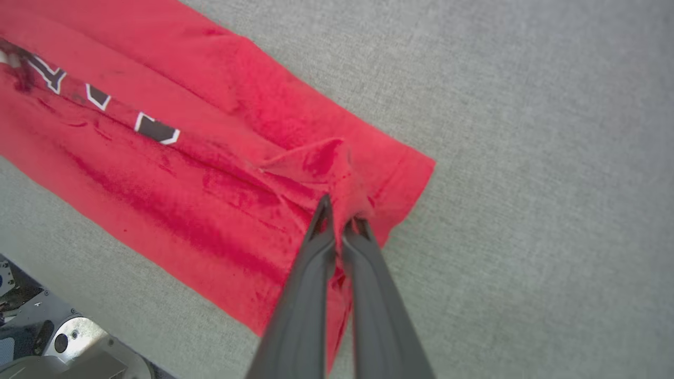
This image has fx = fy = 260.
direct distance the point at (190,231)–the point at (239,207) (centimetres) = 3.3
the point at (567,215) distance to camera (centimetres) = 14.3
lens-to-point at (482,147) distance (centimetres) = 15.0
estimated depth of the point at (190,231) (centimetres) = 15.1
